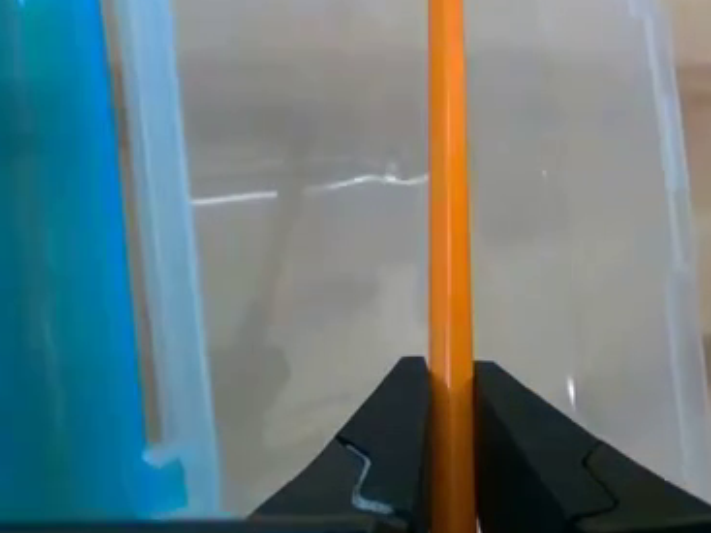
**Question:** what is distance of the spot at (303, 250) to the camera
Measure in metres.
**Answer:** approx. 0.160 metres

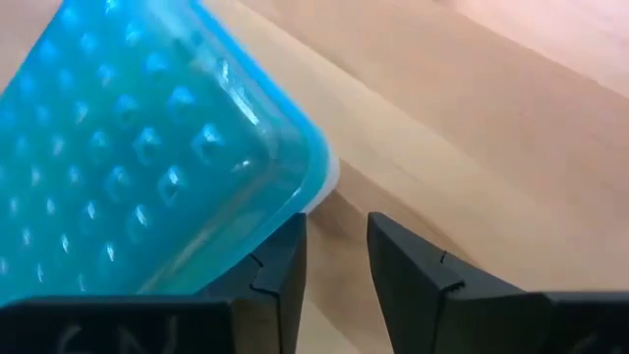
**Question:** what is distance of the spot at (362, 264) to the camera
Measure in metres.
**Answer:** approx. 0.133 metres

